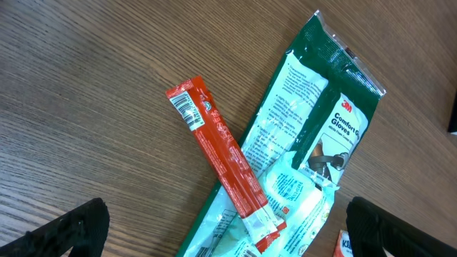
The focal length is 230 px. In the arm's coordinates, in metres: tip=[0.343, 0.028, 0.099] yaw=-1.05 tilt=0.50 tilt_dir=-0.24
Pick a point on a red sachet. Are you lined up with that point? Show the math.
Red sachet: pixel (222, 160)
Spot straight below the gripper: (181, 155)
Offset right in the image ~ 0.029 m
Offset up in the image ~ -0.002 m
Image right, in the arm's axes = (cos(yaw), sin(yaw)) = (cos(-1.05), sin(-1.05)) = (0.498, -0.867)
Image up, in the arm's axes = (-sin(yaw), cos(yaw)) = (0.867, 0.498)
Move = offset right * image right + offset up * image up = 0.029 * (0.498, -0.867) + (-0.002) * (0.867, 0.498) = (0.013, -0.026) m
Target = tip + move = (0.343, 0.028) + (0.013, -0.026) = (0.356, 0.002) m
Distance to move = sqrt(0.013**2 + (-0.026)**2) = 0.029 m
Lined up (within 0.02 m)? 0.029 >= 0.02, so no
